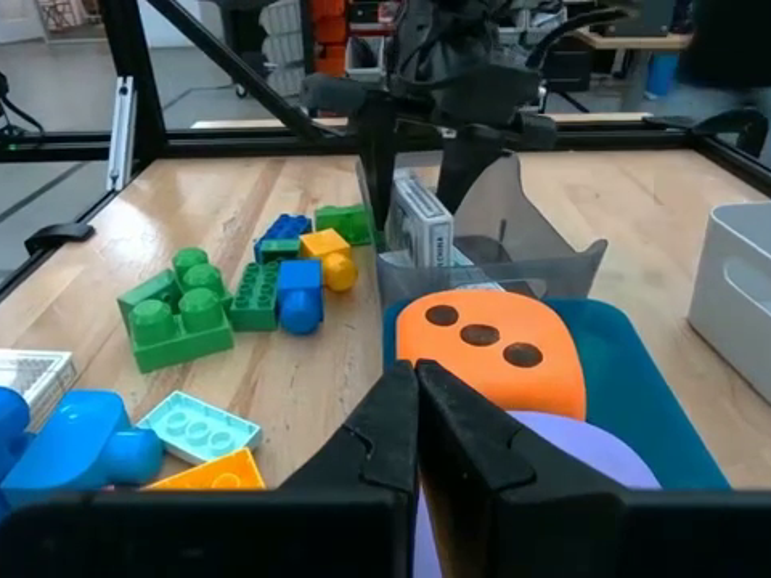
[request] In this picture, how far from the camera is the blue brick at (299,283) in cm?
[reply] About 37 centimetres.
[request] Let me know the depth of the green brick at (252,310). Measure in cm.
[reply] About 37 centimetres.
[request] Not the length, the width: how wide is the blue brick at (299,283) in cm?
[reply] About 3 centimetres.
